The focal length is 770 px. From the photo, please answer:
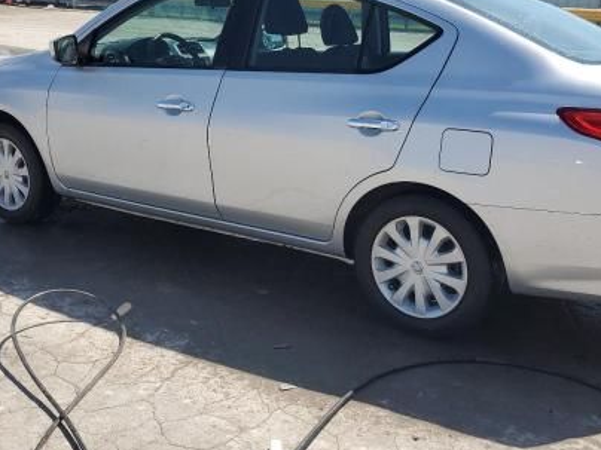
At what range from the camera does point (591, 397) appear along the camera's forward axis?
10.7 ft

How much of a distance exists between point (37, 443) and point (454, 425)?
1.57 meters

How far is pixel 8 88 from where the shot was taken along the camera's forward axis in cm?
496

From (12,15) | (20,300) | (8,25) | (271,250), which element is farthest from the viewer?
(12,15)

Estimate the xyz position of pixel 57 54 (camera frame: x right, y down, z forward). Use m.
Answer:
(-1.47, -1.04, 4.72)

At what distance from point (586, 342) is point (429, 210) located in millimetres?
1063

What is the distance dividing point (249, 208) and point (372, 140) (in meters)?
0.86

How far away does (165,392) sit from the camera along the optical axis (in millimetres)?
3306

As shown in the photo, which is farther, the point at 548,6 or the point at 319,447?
the point at 548,6

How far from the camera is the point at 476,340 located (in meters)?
3.74

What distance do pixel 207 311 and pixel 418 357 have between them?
1.15 m

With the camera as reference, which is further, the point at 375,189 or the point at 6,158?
the point at 6,158

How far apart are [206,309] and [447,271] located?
129 centimetres

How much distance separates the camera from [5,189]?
5190 millimetres

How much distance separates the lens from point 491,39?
3401mm

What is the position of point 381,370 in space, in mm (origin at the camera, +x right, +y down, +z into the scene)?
(363, 647, 3477)

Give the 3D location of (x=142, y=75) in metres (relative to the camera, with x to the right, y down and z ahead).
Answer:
(-0.89, -0.85, 4.38)

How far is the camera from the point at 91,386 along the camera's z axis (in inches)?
131

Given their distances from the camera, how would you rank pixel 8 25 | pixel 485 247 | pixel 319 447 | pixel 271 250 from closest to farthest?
pixel 319 447 < pixel 485 247 < pixel 271 250 < pixel 8 25

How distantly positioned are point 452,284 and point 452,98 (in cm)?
86

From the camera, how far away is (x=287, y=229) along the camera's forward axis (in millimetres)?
4044

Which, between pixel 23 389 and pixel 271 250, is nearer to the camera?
pixel 23 389

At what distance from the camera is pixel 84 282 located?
4407 millimetres
